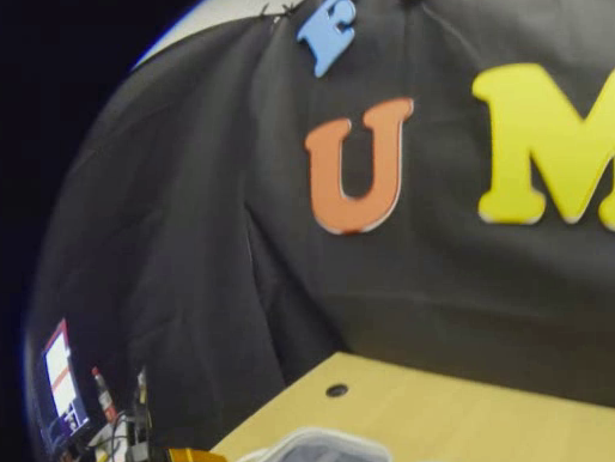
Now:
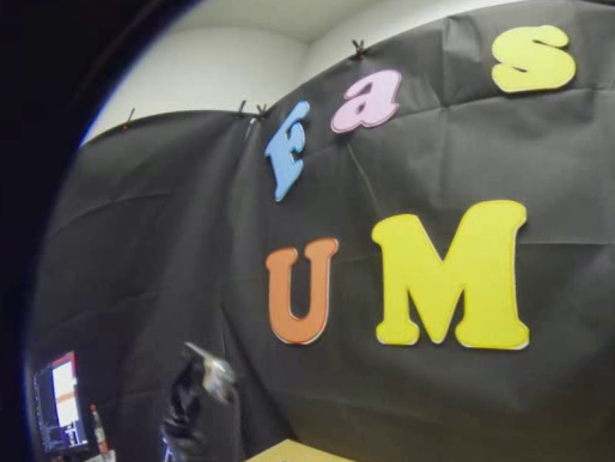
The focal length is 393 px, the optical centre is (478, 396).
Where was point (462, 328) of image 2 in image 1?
[609, 205]
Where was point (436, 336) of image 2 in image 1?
[570, 213]
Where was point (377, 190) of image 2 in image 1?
[475, 43]
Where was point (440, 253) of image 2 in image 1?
[580, 111]
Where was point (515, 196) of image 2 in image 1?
out of view
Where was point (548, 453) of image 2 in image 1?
out of view
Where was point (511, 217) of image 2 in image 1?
out of view
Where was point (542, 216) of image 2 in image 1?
out of view
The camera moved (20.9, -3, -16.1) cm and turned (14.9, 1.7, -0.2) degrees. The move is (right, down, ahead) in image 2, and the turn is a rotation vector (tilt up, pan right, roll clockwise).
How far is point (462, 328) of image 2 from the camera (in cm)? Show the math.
Match in image 1: (609, 205)
Lens distortion: too large to triangulate
Depth ~ 75.2 cm
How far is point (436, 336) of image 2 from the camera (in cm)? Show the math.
Match in image 1: (570, 213)
Lens distortion: too large to triangulate
Depth ~ 77.7 cm
